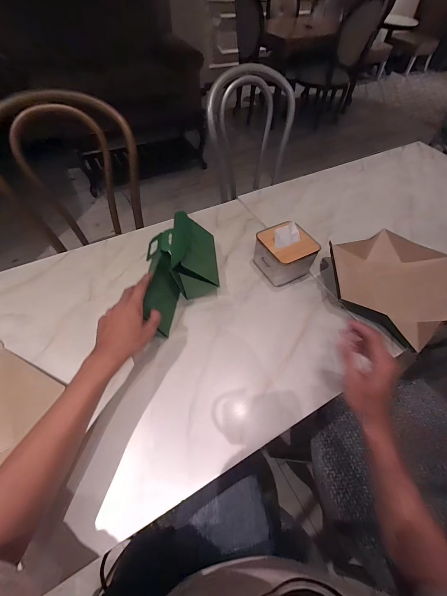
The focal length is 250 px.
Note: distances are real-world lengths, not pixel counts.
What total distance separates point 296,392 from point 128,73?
279.6cm

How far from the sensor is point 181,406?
17.32 inches

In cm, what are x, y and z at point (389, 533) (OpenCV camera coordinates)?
(21.4, 30.4, 32.8)

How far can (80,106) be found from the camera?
0.796 m

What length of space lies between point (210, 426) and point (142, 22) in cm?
276.0

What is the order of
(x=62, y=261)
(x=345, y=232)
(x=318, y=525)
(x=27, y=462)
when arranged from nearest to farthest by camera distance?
(x=27, y=462)
(x=62, y=261)
(x=345, y=232)
(x=318, y=525)

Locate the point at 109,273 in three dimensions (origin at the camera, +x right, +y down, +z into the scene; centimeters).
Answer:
(-27.5, -6.0, 61.1)

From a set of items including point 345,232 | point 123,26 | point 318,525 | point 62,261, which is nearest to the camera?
point 62,261

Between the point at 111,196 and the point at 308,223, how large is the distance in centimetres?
69.6

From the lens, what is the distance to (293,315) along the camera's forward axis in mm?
559

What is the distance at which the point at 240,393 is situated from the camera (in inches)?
17.80

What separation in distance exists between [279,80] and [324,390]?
1095 millimetres

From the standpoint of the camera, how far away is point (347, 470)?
0.593 meters

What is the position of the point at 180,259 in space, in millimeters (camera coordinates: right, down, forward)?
(-83, -73, 490)

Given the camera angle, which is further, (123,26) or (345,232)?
(123,26)

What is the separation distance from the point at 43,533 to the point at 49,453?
0.136 metres

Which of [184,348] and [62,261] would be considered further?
[62,261]

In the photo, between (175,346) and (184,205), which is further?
(184,205)

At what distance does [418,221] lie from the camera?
730 mm

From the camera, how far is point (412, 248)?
2.009 feet

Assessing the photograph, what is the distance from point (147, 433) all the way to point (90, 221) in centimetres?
168.0

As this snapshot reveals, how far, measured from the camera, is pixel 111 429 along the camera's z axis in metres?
0.416

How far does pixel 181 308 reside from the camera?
556 millimetres
